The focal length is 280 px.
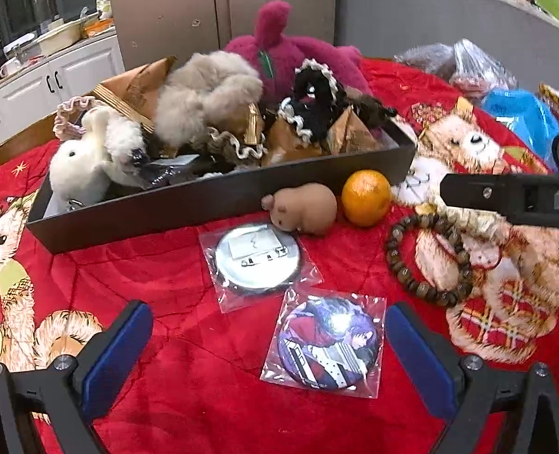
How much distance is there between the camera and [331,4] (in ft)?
2.963

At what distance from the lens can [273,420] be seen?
4.62 inches

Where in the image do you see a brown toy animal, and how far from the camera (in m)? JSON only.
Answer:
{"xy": [302, 208], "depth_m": 0.176}

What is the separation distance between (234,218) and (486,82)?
498 mm

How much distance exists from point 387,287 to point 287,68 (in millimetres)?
208

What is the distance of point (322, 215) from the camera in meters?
0.178

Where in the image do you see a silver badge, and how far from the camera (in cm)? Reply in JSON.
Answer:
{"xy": [258, 264], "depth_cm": 17.4}

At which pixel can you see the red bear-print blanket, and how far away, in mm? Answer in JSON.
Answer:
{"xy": [180, 405], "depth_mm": 120}

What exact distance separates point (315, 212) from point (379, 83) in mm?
295

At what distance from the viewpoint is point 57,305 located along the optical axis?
0.149 metres

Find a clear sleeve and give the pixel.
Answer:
(328, 342)

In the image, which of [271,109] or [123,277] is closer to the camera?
[123,277]

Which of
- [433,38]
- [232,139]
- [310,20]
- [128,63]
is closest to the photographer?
[232,139]

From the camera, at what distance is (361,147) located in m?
0.201

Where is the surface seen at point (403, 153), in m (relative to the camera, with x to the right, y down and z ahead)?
(0.097, -0.056, 0.199)

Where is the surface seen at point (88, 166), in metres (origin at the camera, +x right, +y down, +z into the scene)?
(-0.142, -0.044, 0.171)

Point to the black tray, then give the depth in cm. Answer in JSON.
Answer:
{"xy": [180, 217], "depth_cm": 18.9}

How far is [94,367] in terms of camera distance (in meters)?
0.063

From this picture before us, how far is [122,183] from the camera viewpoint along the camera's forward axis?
0.189 metres

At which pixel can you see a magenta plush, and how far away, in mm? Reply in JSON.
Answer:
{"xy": [274, 39], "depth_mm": 220}

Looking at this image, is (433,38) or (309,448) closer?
(309,448)

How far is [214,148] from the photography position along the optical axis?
0.628 ft

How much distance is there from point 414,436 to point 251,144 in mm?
215
